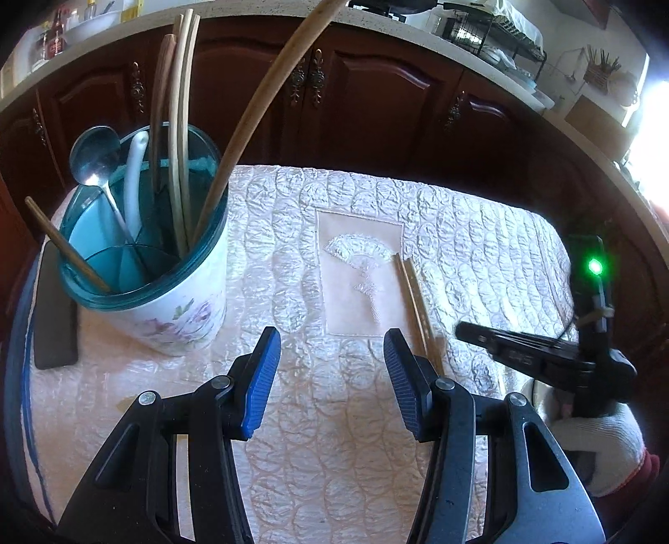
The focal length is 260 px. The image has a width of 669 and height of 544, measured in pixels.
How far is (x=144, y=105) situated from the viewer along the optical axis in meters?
0.398

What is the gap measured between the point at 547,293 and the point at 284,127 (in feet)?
2.187

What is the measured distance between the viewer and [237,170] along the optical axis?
24.9 centimetres

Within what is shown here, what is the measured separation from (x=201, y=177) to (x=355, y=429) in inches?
8.48

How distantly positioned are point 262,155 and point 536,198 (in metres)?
0.904

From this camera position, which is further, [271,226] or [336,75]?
[336,75]

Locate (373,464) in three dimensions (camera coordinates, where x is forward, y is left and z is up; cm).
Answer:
(16.2, -3.3, -15.1)

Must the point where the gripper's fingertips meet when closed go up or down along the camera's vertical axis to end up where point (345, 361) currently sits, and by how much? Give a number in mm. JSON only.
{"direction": "down", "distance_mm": 39}

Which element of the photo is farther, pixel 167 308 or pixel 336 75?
pixel 336 75

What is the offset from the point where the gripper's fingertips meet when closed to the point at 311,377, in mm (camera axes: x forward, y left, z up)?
(66, 16, -48)

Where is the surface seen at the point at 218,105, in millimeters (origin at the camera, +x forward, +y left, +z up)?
(452, 256, 383)

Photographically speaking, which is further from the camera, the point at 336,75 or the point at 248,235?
the point at 336,75

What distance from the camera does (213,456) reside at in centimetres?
4.7

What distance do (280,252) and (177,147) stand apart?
147 mm

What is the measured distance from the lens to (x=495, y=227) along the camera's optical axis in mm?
320

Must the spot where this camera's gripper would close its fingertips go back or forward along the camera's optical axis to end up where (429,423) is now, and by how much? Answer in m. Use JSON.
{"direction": "back", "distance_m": 0.065}

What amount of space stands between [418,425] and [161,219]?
0.636 ft

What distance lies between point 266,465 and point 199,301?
130 mm

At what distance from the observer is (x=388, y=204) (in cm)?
28.3

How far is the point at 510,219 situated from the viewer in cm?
33.2

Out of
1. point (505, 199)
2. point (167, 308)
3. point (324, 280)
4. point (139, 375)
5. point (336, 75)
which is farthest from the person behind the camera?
point (505, 199)

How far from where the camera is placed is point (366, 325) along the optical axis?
0.234 metres

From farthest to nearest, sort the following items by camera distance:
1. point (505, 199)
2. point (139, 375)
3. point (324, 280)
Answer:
point (505, 199) → point (324, 280) → point (139, 375)

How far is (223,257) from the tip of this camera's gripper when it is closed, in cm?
7.9

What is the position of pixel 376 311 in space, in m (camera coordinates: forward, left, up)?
(0.244, -0.043, -0.036)

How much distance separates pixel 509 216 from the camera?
33.3 centimetres

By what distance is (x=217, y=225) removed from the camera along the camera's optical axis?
120mm
